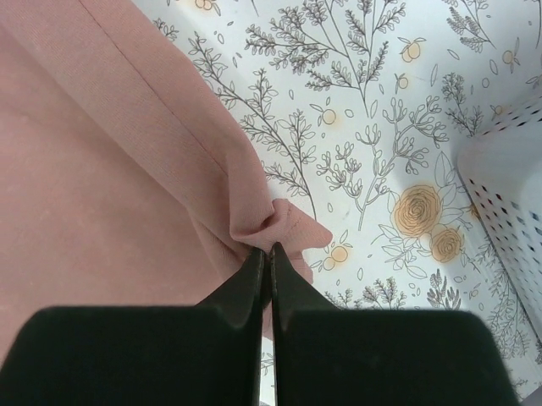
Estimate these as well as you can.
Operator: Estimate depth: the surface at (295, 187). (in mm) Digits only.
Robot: 214
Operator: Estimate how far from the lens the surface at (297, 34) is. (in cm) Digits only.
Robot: 19.2
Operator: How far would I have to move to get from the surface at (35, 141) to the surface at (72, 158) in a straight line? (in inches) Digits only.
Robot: 0.7
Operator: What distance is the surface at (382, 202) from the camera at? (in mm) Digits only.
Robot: 231
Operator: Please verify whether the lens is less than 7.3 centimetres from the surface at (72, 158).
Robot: No
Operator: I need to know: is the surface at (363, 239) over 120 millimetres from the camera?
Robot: Yes
